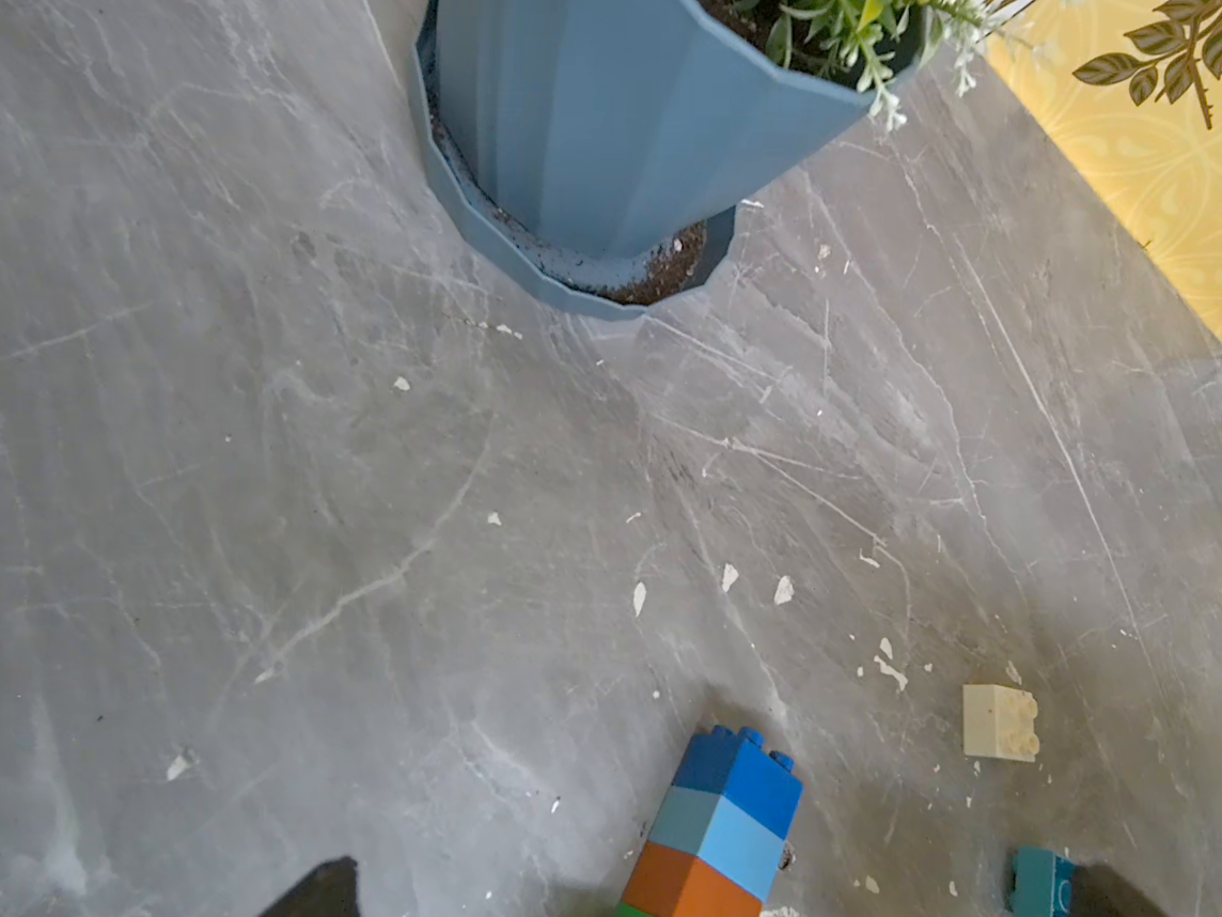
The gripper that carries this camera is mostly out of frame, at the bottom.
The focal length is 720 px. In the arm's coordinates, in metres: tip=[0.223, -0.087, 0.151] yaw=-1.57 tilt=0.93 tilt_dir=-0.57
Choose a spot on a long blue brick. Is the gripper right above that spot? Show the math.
Long blue brick: pixel (699, 823)
Where the gripper would land: (412, 799)
Error right in the image ≈ 0.084 m
Error up in the image ≈ -0.010 m
Image right, in the arm's axes = (cos(yaw), sin(yaw)) = (cos(-1.57), sin(-1.57)) = (0.001, -1.000)
Image up, in the arm's axes = (-sin(yaw), cos(yaw)) = (1.000, 0.001)
Move = error right × image right + error up × image up = 0.084 × (0.001, -1.000) + (-0.010) × (1.000, 0.001) = (-0.010, -0.084) m
Goal = tip + move = (0.223, -0.087) + (-0.010, -0.084) = (0.213, -0.171) m
Length of the move = √((-0.010)² + (-0.084)²) = 0.085 m
Lined up (within 0.02 m)? 0.085 ≥ 0.02, so no
